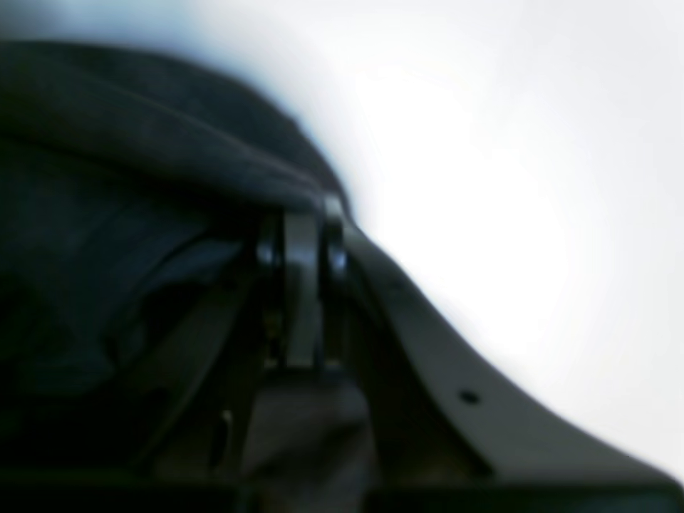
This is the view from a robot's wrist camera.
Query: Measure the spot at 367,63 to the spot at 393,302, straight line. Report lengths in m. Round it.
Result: The distance is about 0.15 meters.
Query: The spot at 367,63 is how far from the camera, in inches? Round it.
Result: Close to 7 inches.
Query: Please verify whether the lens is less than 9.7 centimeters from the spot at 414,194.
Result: no
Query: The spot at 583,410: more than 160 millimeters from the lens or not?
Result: yes
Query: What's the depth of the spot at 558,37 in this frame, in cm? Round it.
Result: About 20 centimeters.
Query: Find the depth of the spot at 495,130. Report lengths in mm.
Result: I'd estimate 201 millimeters.
